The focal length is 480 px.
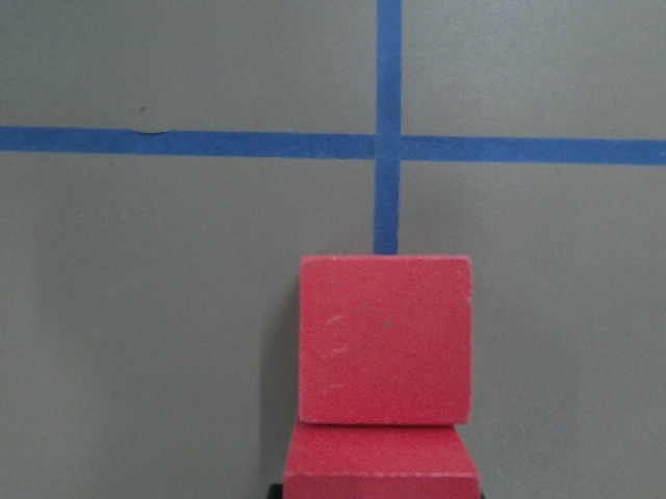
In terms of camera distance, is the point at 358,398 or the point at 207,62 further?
the point at 207,62

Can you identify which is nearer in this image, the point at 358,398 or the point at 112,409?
the point at 358,398

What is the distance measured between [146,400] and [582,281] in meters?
0.181

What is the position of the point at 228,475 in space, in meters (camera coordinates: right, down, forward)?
(-0.042, 0.092, 0.193)

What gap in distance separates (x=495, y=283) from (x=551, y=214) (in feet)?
0.115

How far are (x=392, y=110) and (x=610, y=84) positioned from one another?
0.088 m

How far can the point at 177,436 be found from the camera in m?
0.193

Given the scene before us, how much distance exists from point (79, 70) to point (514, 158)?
0.590 ft

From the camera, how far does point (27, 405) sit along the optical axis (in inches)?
7.66

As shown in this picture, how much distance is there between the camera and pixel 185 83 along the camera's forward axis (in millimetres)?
195

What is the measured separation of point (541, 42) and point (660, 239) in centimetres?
9.2

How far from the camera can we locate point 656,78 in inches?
7.53

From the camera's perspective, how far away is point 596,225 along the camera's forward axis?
19.1 centimetres

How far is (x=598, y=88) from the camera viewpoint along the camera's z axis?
19.2 cm

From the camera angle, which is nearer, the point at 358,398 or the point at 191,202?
the point at 358,398

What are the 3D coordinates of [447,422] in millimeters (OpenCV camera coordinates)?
(35, 53, 145)

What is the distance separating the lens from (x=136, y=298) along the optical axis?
0.637 ft

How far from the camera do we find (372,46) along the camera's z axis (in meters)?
0.193

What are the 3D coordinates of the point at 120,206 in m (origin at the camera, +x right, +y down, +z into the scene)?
(-0.086, -0.017, 0.195)

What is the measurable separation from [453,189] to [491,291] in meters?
0.044

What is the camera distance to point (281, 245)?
193 mm
